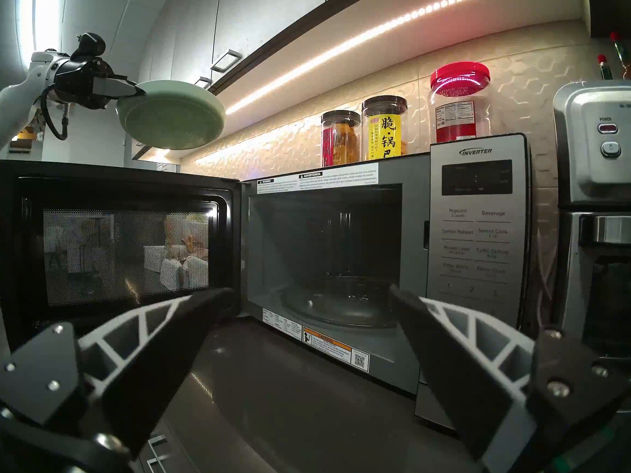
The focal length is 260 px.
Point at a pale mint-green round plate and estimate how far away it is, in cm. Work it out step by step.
Pixel: (178, 114)
Endpoints: (116, 109), (224, 119)
Span in pixels = √((224 − 116)² + (119 − 109)²) = 108 px
Real span ≈ 16.9 cm
Depth = focal length × real span / span in pixels = 260 × 16.9 / 108 = 40.7 cm
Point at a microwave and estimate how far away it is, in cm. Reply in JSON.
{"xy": [310, 248], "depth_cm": 71.3}
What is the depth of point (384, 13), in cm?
46.9
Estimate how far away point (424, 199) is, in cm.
29.4
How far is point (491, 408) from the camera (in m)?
0.053
